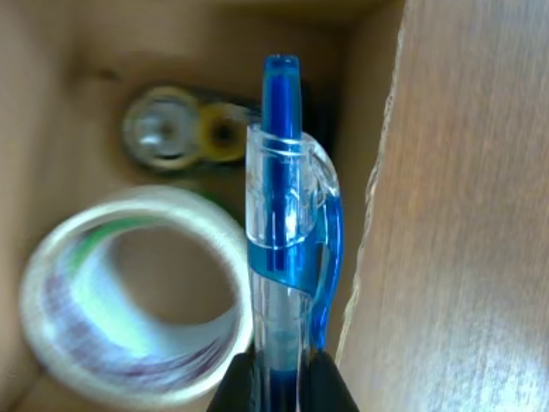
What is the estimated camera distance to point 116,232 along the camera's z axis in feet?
0.656

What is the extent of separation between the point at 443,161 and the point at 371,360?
0.127 meters

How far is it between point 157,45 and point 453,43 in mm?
149

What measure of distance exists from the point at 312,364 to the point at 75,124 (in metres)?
0.199

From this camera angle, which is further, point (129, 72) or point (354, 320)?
point (354, 320)

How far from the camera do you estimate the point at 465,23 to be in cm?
23.0

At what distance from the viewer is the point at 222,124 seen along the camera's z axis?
0.763 feet

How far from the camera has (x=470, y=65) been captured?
23.5 cm

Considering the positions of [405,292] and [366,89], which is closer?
[366,89]

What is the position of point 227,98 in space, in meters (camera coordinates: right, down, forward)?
(-0.023, -0.055, 0.236)

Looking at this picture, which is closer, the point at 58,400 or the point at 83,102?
the point at 58,400

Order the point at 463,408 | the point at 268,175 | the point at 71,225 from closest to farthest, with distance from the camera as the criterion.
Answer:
the point at 268,175 < the point at 71,225 < the point at 463,408

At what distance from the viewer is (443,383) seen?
28.3cm

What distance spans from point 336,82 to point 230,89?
0.054 m

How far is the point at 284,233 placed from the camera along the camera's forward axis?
7.7 centimetres

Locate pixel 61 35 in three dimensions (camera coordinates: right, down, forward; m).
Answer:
(-0.099, -0.079, 0.217)

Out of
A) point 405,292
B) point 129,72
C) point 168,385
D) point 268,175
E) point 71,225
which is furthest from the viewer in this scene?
point 405,292

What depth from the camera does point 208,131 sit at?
0.233 meters

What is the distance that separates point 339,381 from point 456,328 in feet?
0.737

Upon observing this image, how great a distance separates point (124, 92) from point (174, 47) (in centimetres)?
3.4

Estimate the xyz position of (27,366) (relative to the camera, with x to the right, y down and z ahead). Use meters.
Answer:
(-0.111, 0.072, 0.206)

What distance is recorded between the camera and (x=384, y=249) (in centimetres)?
26.0

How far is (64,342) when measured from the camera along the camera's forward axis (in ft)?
0.634
